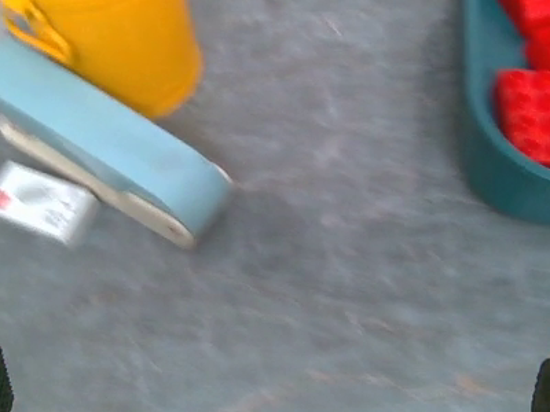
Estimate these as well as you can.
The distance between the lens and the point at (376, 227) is 30.1cm.
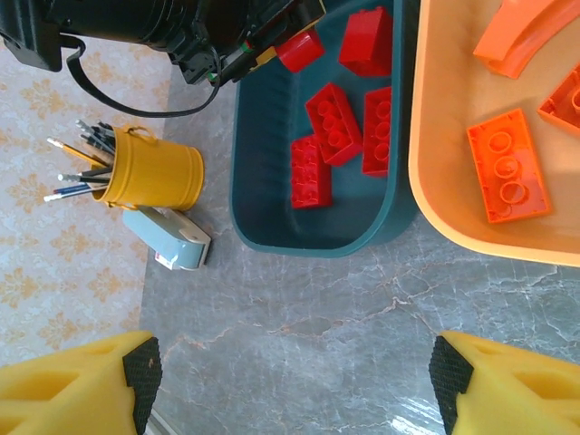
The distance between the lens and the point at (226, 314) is 41.4cm.
